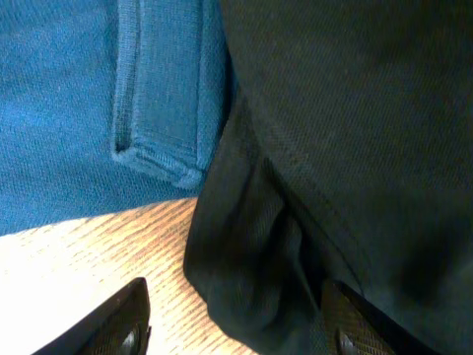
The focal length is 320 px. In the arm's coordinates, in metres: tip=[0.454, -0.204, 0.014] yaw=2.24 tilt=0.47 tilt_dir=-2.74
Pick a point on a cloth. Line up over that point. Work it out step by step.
Cloth: pixel (79, 83)
Spot straight below the gripper: (239, 284)
Offset right in the picture ~ -0.052 m
Offset up in the picture ~ 0.064 m
Picture right, in the arm's axes = (cos(yaw), sin(yaw)) = (cos(2.24), sin(2.24)) = (-0.620, 0.784)
Picture up, in the arm's axes = (-sin(yaw), cos(yaw)) = (-0.784, -0.620)
Move = offset right * picture right + offset up * picture up = -0.052 * (-0.620, 0.784) + 0.064 * (-0.784, -0.620) = (-0.018, -0.080) m
Goal = tip + move = (0.454, -0.204) + (-0.018, -0.080) = (0.436, -0.284) m
Length of the move = sqrt((-0.018)**2 + (-0.080)**2) = 0.082 m
Lined up already (within 0.02 m)? 0.082 >= 0.02, so no
